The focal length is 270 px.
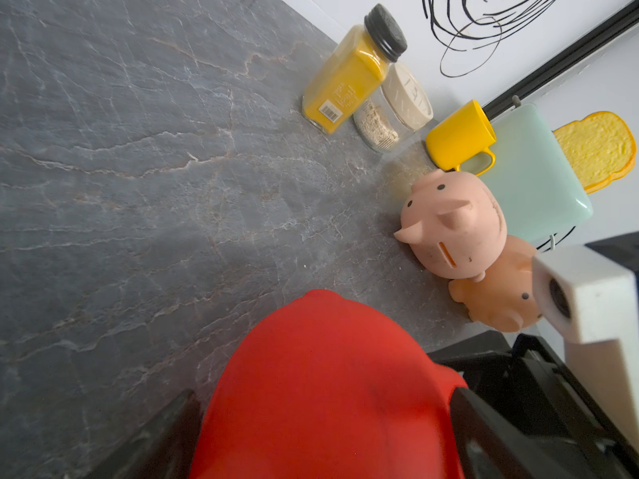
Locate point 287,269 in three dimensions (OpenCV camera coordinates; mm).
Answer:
(-24, 21, 201)

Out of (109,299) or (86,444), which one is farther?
(109,299)

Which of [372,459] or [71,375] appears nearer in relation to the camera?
[372,459]

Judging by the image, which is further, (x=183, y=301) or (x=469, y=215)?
(x=469, y=215)

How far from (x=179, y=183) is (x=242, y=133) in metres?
0.07

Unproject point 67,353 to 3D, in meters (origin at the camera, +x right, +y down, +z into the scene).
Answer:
(-0.105, 0.044, 0.112)

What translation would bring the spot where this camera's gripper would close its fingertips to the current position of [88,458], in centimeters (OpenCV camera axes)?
(-9.2, 2.9, 1.1)

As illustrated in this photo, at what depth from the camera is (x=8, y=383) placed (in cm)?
10.0

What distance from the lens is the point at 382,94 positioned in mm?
321

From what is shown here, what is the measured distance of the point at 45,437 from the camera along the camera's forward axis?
10.1cm

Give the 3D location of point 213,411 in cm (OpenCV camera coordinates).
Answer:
(-3.7, 5.6, 9.3)

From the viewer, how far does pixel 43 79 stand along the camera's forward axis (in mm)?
143

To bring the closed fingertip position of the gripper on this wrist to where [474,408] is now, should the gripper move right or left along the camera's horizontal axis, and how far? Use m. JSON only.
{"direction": "right", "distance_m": 0.045}

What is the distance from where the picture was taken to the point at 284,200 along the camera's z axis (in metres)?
0.22

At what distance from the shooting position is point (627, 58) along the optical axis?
0.54m

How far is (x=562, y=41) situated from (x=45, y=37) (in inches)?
33.30

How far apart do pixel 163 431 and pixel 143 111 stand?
0.17 m

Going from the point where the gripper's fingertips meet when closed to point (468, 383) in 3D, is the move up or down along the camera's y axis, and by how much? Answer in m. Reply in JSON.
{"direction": "down", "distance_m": 0.039}

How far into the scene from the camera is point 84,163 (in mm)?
141

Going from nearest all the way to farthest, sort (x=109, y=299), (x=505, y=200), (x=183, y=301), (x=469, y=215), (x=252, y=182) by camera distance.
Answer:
1. (x=109, y=299)
2. (x=183, y=301)
3. (x=252, y=182)
4. (x=469, y=215)
5. (x=505, y=200)

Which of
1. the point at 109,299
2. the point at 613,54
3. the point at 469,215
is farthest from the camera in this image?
the point at 613,54

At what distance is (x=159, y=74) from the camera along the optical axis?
0.19 metres

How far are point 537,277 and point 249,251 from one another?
6.48 inches

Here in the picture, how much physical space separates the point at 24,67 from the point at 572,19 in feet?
2.72

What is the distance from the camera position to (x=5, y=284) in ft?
0.36

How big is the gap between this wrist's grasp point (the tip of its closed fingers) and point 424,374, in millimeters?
42

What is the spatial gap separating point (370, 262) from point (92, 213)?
0.710 ft
